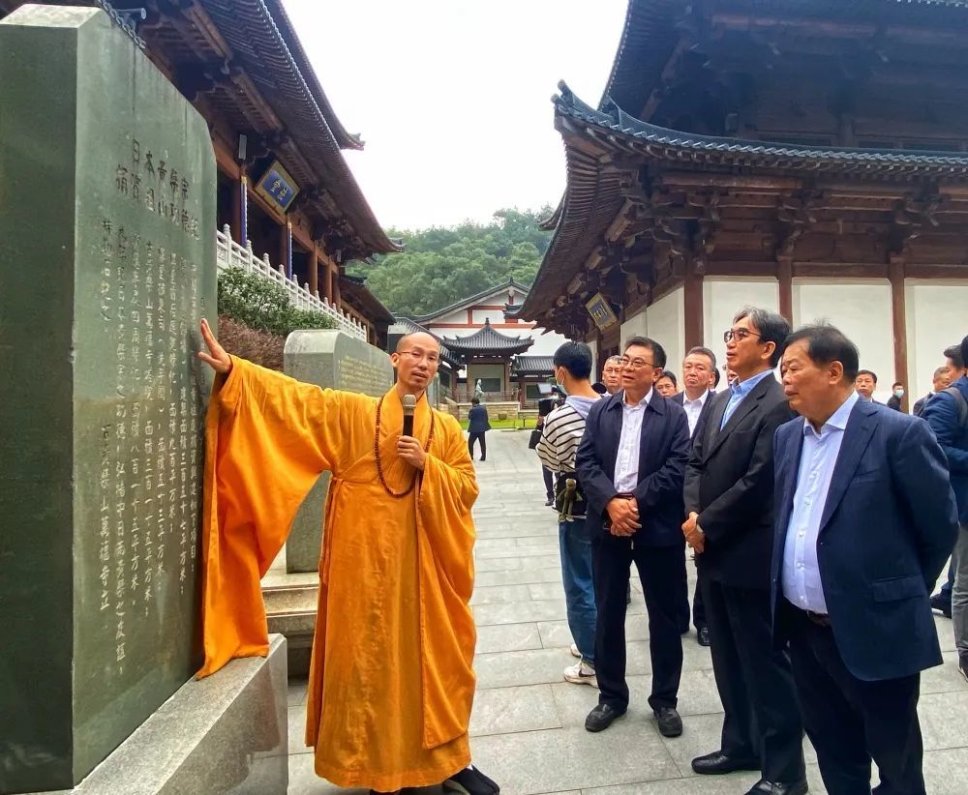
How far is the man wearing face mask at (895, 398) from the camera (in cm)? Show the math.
Edges: (901, 382), (893, 409)
Physical size: about 36.8 cm
Size in the image = sqrt((901 - 893)^2 + (409 - 382)^2) = 28 px
Focal length: about 580 px
Distance from the camera = focal length * physical size / size in the image = 580 * 36.8 / 28 = 762.3 cm
